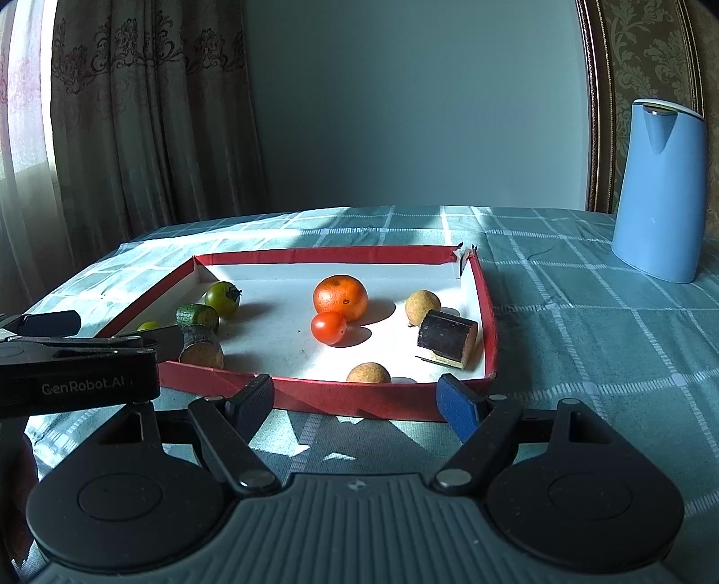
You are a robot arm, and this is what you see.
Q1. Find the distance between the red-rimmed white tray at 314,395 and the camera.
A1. 0.181 metres

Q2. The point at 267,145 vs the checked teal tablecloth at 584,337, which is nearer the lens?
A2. the checked teal tablecloth at 584,337

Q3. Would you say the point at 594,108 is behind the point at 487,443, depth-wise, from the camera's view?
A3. yes

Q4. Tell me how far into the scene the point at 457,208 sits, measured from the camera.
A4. 0.593 metres

